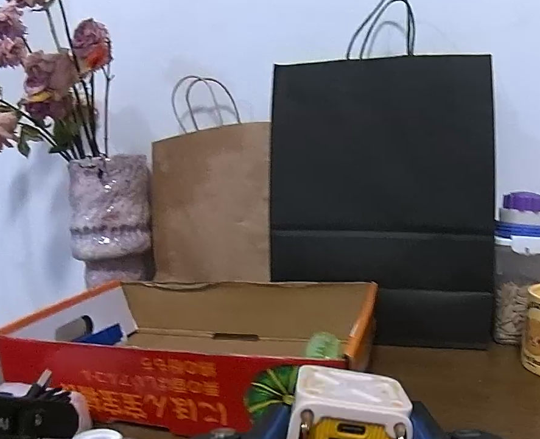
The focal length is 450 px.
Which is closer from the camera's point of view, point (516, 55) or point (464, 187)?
point (464, 187)

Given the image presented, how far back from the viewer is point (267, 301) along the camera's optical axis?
51.2 centimetres

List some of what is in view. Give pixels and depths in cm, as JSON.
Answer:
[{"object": "white cube charger", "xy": [347, 430], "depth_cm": 11.6}, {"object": "red cardboard box", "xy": [150, 385], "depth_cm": 30.3}]

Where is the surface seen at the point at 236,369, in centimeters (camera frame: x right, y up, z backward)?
(-2.3, -9.6, -28.2)

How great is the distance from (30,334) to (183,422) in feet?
0.682

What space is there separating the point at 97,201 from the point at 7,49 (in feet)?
1.046

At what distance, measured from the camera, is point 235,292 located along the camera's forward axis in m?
0.523

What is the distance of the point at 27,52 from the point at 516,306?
2.685 ft

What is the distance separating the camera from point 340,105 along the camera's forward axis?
1.624 feet

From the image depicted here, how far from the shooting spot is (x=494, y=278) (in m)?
0.446

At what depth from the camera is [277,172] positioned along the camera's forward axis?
1.718 ft

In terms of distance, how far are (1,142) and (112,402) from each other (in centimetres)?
47.6

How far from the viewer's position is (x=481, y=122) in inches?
16.92

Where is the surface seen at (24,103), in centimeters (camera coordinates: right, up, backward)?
(-34.0, 17.3, -54.7)

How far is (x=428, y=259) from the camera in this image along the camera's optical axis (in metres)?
0.459

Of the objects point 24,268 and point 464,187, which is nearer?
point 464,187

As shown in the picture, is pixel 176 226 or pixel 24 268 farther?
pixel 24 268

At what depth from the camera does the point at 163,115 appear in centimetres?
70.9
